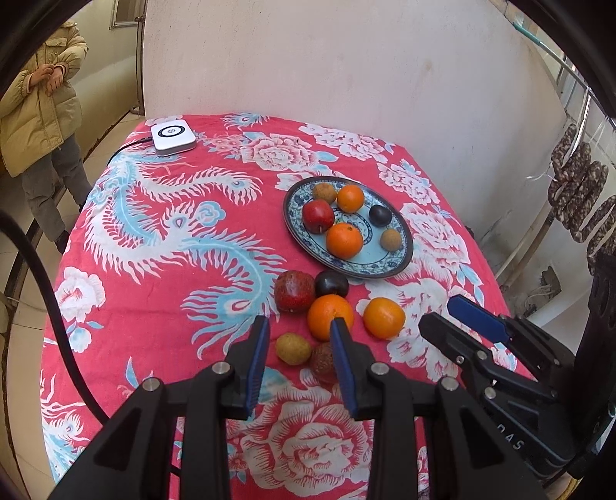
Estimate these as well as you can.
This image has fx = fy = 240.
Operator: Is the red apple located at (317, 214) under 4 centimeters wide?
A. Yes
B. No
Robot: A
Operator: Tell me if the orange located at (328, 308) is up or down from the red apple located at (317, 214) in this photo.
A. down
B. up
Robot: A
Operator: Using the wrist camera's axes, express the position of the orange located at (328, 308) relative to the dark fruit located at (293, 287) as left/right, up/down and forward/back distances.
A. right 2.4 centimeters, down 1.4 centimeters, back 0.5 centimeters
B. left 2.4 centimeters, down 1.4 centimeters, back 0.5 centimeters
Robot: A
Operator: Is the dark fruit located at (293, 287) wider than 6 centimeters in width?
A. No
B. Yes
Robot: A
